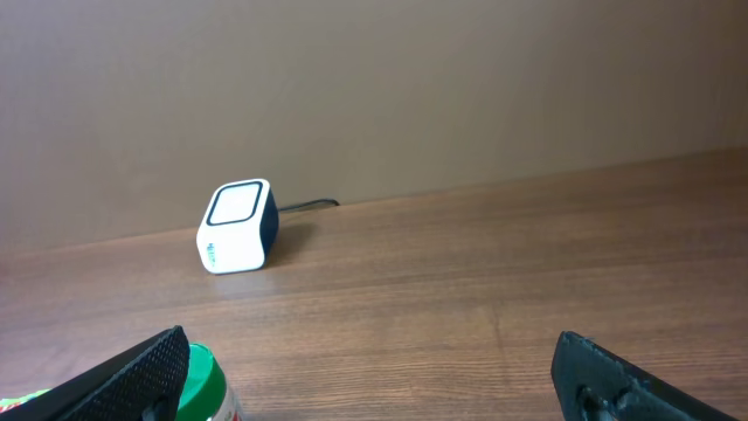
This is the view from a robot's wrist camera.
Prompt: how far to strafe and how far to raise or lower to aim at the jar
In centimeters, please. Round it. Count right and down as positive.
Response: (-10, 13)

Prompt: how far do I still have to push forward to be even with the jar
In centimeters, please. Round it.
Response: 9

